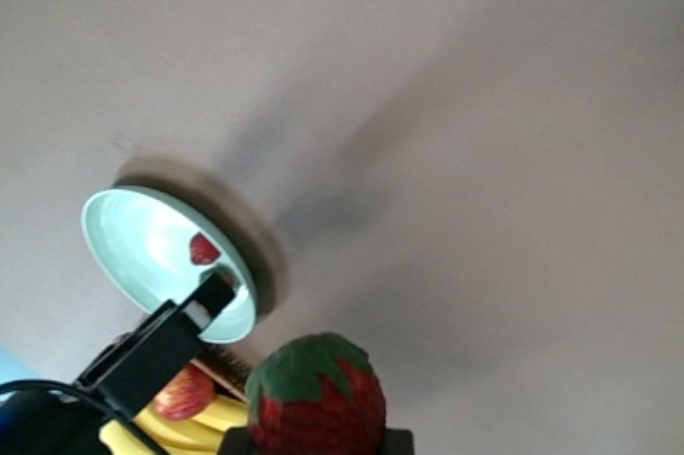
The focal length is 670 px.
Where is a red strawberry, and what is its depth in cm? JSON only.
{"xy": [315, 415], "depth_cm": 14.0}
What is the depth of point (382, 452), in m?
0.146
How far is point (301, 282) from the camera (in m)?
0.604
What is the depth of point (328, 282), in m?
0.586
